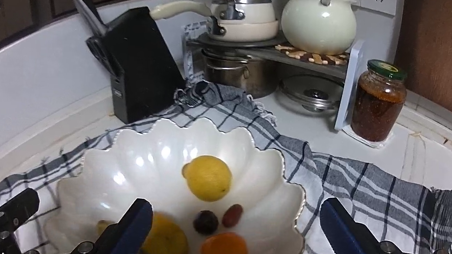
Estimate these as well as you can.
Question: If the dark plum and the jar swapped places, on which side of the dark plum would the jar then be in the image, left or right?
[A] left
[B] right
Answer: [A]

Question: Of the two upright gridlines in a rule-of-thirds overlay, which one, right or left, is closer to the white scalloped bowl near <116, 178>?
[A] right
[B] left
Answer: [B]

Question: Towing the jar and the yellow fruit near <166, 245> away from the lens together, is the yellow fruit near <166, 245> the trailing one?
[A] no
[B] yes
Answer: [B]

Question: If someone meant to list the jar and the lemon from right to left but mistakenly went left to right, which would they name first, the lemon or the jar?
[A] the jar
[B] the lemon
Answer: [B]

